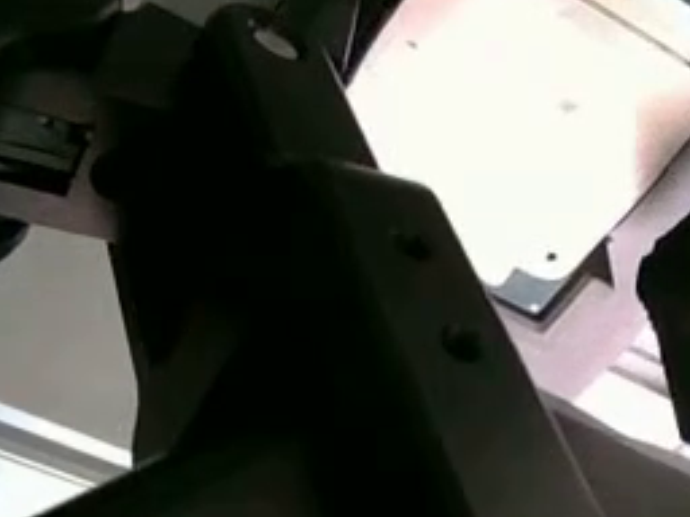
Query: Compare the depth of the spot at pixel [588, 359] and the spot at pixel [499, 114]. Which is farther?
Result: the spot at pixel [588, 359]
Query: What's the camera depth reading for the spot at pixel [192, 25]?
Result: about 0.123 m
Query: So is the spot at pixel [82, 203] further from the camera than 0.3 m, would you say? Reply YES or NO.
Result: NO
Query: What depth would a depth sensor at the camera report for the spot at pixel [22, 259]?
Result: about 0.176 m
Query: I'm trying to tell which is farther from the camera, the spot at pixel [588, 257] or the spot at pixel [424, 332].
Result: the spot at pixel [588, 257]
